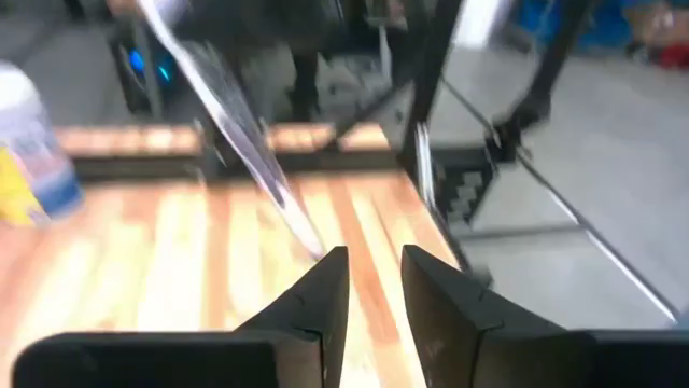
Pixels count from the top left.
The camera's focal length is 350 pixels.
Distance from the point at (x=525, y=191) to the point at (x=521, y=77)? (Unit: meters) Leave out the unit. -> 2.10
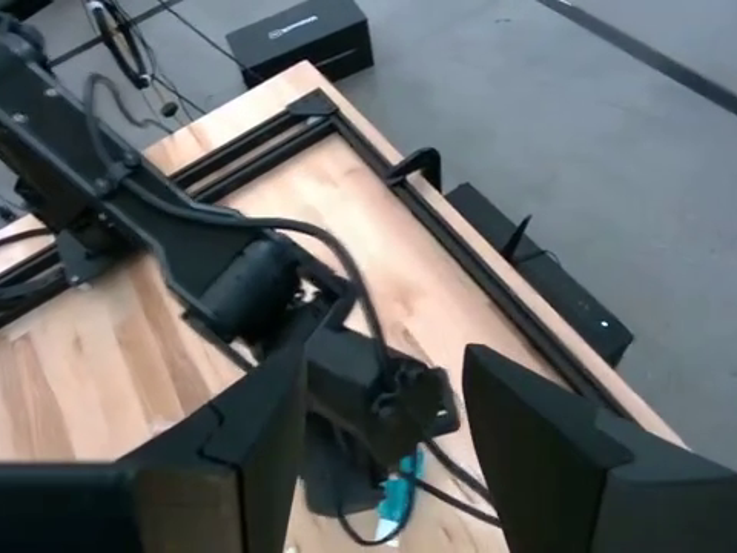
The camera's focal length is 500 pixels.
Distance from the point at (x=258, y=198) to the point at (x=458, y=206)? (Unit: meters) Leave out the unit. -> 0.49
